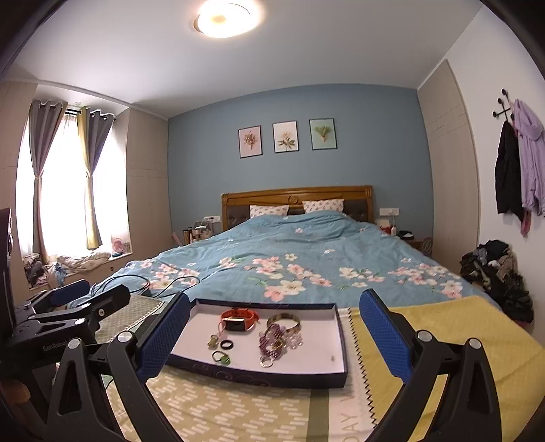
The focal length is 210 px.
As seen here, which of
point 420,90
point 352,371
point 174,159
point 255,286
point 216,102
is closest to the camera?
point 352,371

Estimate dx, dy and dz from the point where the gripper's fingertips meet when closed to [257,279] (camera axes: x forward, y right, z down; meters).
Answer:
(0.587, -0.057, 0.117)

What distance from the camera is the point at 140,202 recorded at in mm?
2290

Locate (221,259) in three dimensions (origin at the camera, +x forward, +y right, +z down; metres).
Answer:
(1.067, -0.270, 0.128)

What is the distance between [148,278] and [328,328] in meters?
0.883

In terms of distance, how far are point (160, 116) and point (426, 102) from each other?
370.6cm

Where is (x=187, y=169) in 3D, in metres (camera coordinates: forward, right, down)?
(2.718, -1.229, -0.948)

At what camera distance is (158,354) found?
2.70 inches

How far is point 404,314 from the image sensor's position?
13.03 inches

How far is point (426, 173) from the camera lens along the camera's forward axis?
200.1 centimetres

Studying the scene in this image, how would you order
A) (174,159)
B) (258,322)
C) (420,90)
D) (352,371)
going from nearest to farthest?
(352,371), (258,322), (420,90), (174,159)

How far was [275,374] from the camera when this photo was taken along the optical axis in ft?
0.697

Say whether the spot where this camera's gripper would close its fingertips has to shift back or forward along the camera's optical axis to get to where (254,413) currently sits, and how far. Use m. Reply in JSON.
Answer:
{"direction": "forward", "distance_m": 0.045}

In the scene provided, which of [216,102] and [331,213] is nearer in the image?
[331,213]

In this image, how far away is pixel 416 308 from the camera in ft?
1.105

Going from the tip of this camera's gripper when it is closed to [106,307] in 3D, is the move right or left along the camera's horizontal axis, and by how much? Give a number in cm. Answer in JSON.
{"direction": "left", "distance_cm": 12.7}

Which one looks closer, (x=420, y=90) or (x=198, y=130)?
(x=420, y=90)

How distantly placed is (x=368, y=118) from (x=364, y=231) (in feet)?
4.852

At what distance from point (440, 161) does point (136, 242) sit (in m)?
3.790

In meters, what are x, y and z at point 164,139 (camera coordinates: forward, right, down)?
(2.650, -1.669, -1.467)

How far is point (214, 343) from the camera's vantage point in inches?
12.08

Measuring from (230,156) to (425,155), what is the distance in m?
2.521

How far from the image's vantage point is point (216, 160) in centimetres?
259.6

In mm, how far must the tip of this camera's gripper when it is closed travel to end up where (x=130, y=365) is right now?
96

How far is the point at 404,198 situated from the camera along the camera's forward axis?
2134 mm

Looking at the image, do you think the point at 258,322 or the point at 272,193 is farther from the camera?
the point at 272,193

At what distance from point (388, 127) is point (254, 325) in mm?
2651
